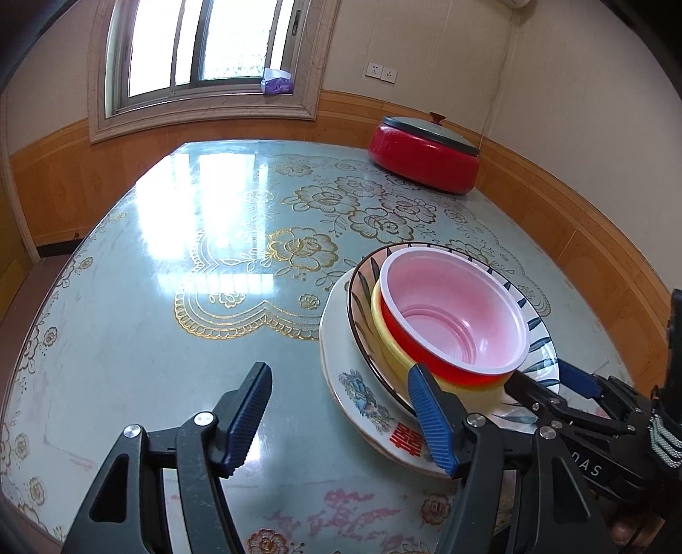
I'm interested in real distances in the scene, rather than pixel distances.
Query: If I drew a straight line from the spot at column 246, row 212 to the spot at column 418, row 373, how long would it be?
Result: Looks like 34.9 centimetres.
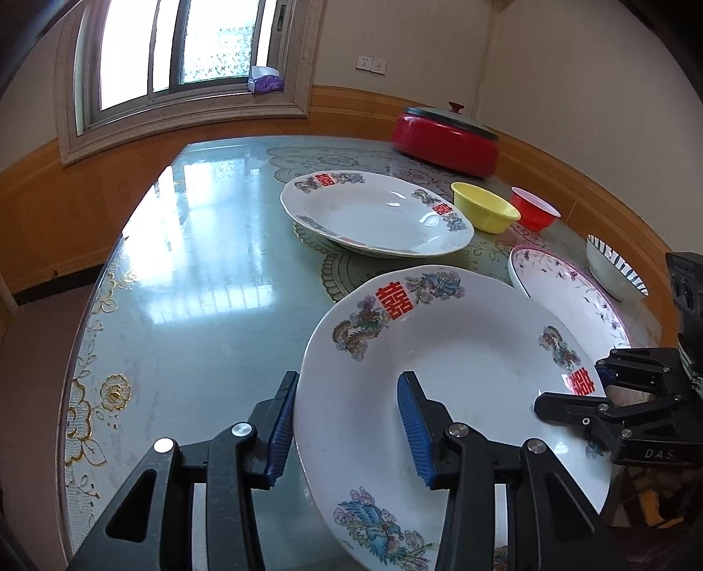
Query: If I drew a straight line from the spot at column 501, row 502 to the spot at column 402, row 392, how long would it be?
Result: Looks like 9.0 centimetres.
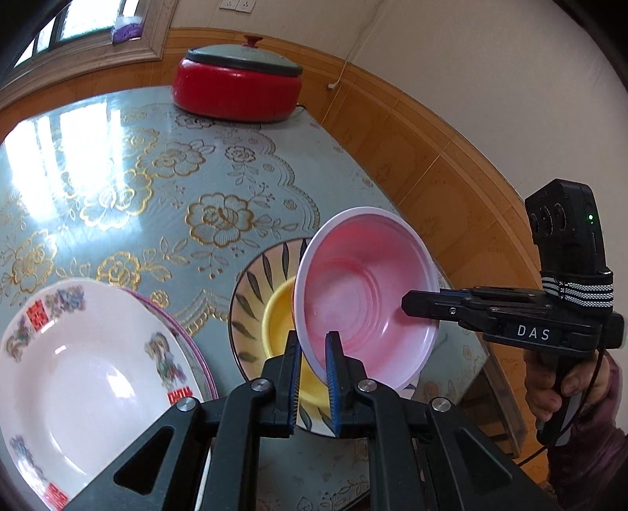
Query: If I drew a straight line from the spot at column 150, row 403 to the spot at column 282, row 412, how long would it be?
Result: Looks like 14.9 centimetres.
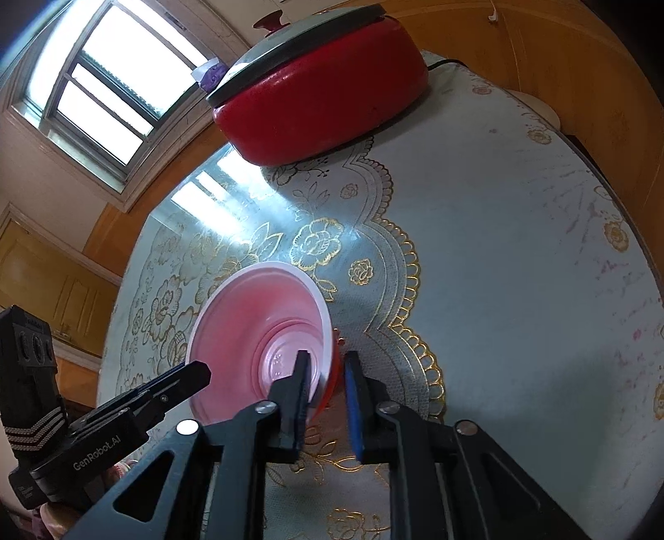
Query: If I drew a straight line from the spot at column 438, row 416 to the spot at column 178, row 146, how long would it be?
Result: Looks like 152.7 centimetres.
